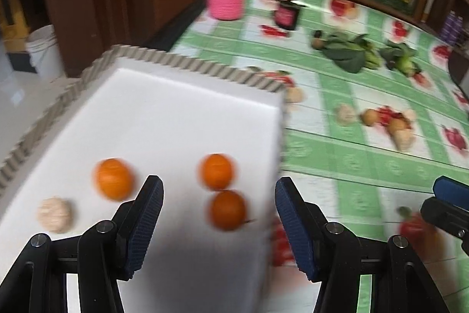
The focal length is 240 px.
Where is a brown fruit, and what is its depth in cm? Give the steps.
Location: (228, 208)
Opposite edges: (208, 210), (246, 210)
Apparent size = 246 - 208 = 38 px
Real size ≈ 2.7 cm
Depth = focal length × real size / apparent size = 240 × 2.7 / 38 = 17.1 cm
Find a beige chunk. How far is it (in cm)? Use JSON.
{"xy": [53, 213], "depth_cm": 14.0}
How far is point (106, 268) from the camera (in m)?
0.06
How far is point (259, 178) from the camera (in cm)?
21.2
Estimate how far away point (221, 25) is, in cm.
46.0
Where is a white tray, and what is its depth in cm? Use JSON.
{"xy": [190, 303], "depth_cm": 13.1}
